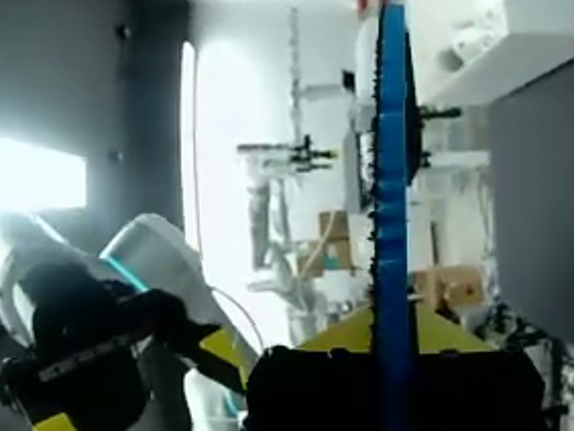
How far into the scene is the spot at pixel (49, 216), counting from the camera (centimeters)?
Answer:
331.4cm.
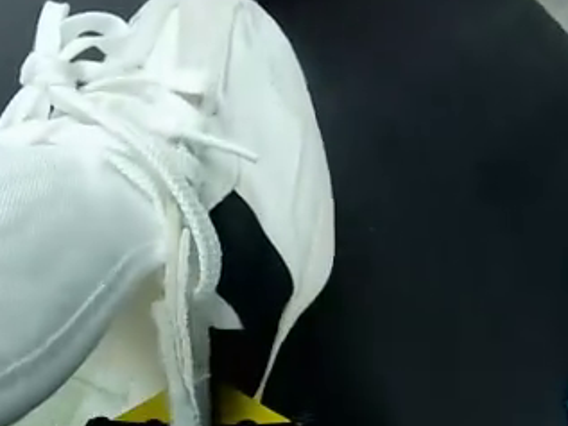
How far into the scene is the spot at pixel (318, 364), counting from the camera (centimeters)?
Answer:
21.1cm.
